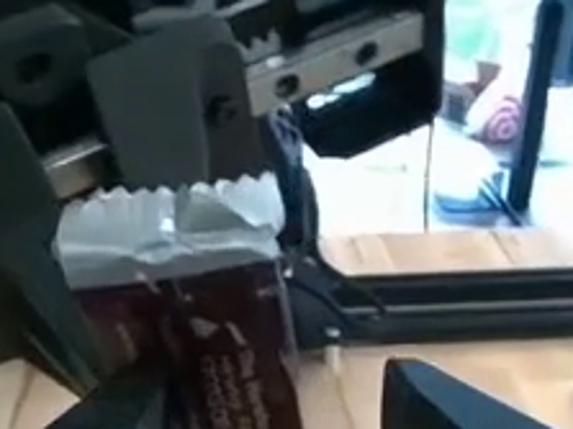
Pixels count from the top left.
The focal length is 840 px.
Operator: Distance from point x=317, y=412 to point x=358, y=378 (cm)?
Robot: About 4.9 centimetres
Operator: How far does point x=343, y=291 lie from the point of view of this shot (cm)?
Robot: About 67.9 centimetres
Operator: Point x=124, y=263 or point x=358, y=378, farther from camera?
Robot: Point x=358, y=378
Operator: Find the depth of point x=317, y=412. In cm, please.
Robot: About 57.0 centimetres
